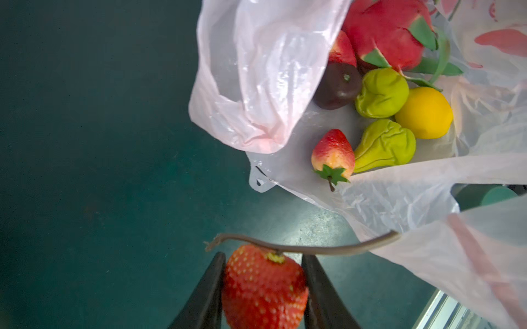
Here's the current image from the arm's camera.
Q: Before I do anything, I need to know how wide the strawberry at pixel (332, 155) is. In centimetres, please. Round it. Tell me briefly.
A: Something like 6 cm.
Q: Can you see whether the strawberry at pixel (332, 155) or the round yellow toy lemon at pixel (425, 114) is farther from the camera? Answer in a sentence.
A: The more distant is the round yellow toy lemon.
